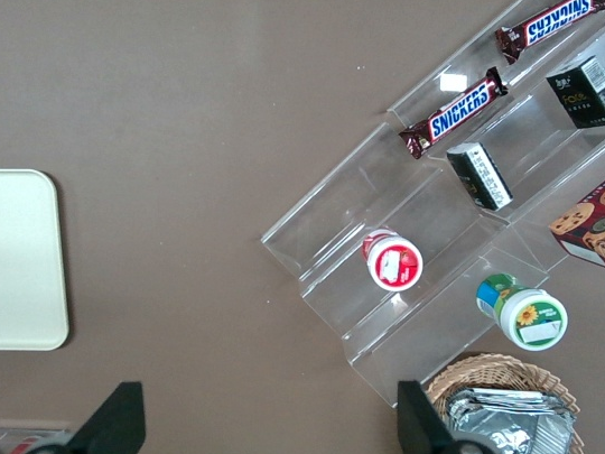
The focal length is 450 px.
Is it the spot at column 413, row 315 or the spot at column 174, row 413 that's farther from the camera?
the spot at column 174, row 413
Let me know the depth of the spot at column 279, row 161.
approximately 60.1 cm
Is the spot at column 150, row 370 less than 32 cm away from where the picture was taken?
no
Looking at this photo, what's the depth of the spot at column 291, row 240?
approximately 61.2 cm
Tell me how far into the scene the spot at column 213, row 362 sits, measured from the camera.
approximately 64.5 cm
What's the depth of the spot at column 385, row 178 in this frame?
approximately 60.1 cm
